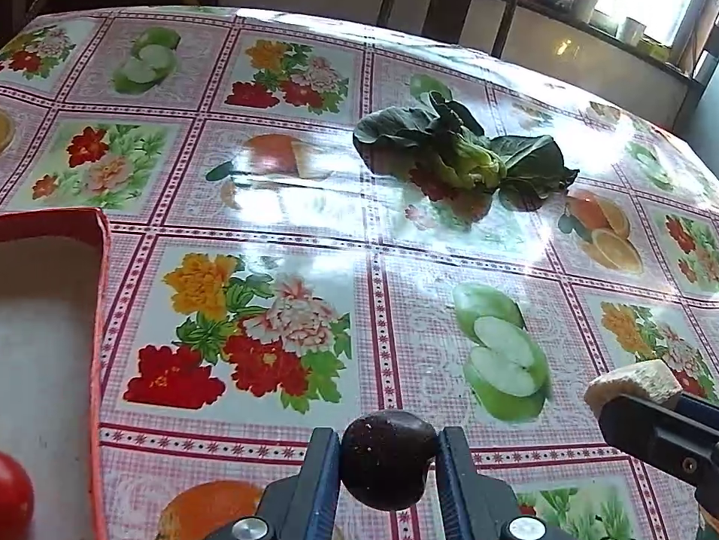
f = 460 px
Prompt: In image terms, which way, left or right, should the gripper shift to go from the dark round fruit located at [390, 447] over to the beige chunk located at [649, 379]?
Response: right

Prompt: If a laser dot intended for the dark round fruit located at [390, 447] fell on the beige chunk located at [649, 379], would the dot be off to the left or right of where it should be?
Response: right

